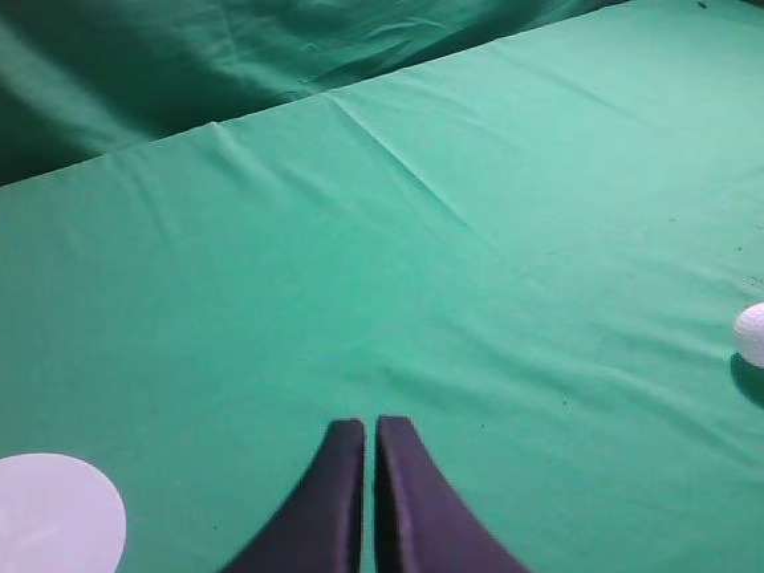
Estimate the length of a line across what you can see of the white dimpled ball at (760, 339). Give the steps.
Real span ≈ 3.8 cm
Edges: (760, 304), (760, 366)
Span in the image = 366 - 304 = 62 px
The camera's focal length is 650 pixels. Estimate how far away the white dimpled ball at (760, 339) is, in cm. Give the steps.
Depth = focal length × real span / span in the image = 650 × 3.8 / 62 = 39.8 cm
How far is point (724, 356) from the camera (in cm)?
41.6
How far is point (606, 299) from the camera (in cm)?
46.1
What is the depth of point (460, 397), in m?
0.406
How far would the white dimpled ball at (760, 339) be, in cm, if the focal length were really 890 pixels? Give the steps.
Depth = focal length × real span / span in the image = 890 × 3.8 / 62 = 54.5 cm
